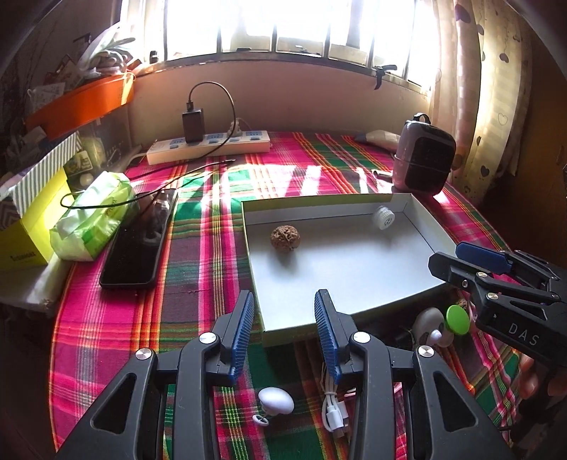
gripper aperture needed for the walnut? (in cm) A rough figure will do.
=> 3 cm
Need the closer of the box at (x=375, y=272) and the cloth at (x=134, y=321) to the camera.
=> the cloth
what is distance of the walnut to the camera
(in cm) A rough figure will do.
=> 21 cm
